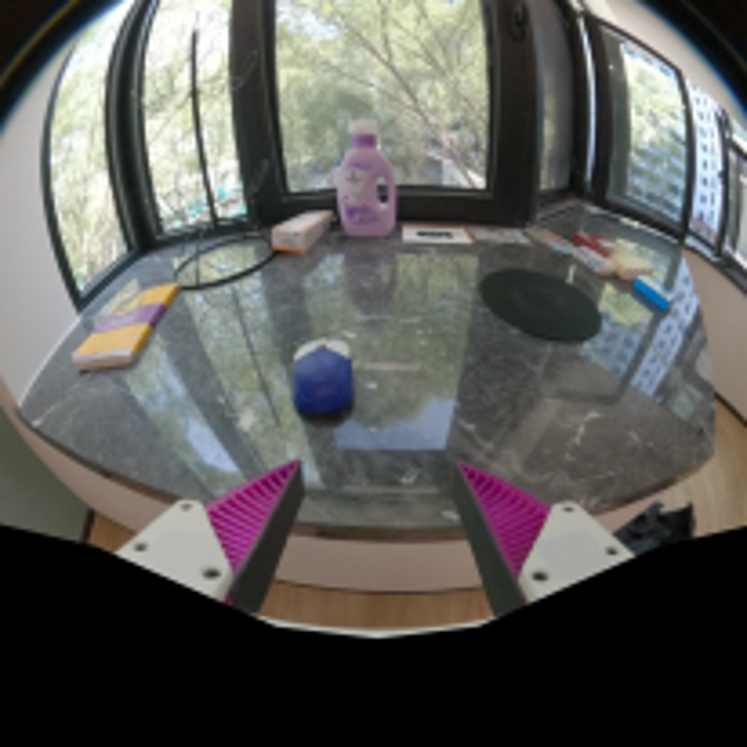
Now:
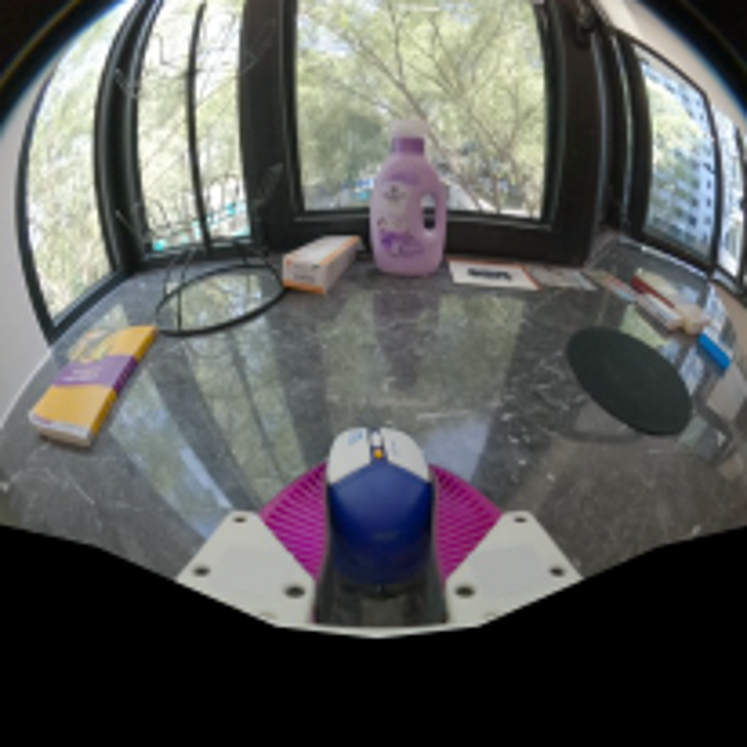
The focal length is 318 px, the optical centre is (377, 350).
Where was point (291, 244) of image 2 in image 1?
[278, 219]
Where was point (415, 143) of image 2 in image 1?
[368, 138]
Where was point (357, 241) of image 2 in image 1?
[330, 214]
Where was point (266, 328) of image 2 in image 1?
[260, 279]
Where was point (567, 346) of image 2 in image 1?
[482, 281]
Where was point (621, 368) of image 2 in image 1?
[529, 296]
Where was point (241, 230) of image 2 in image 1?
[235, 210]
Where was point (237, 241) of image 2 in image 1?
[237, 219]
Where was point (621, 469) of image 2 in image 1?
[505, 356]
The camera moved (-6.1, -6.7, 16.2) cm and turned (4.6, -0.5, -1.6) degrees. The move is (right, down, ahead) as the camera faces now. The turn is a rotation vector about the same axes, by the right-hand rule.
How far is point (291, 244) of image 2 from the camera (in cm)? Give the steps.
Match in image 1: (278, 219)
Lens distortion: too large to triangulate
Estimated depth ≈ 63.4 cm
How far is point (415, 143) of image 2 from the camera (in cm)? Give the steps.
Match in image 1: (368, 138)
Lens distortion: too large to triangulate
Estimated depth ≈ 41.9 cm
